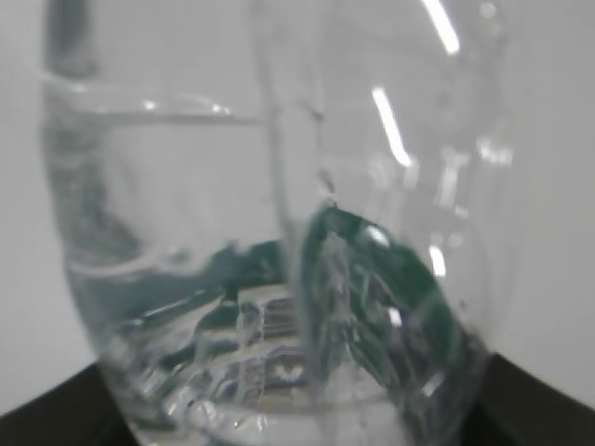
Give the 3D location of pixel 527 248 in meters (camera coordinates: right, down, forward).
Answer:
(0.143, 0.027, 0.287)

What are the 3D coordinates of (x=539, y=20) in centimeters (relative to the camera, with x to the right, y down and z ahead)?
(14.4, -11.1, 27.5)

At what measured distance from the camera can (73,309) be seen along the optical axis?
12.51 inches

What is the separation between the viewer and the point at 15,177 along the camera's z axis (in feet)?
0.902

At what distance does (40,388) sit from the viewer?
0.911 feet

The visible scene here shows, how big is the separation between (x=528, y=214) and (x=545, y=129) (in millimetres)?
53

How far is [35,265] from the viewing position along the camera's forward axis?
0.285 m

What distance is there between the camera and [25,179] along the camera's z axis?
0.931ft

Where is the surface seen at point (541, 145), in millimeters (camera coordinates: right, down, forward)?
(148, -37, 281)

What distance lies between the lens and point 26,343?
0.270 metres

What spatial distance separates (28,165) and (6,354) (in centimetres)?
11.3

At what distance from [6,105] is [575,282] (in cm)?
35.2

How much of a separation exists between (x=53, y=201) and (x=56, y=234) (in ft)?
0.074

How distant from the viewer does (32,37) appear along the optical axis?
0.998 feet

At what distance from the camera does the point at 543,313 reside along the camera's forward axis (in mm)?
279

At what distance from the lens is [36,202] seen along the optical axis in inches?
11.47

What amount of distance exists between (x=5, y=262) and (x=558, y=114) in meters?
0.332

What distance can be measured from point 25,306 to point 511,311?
0.974 feet
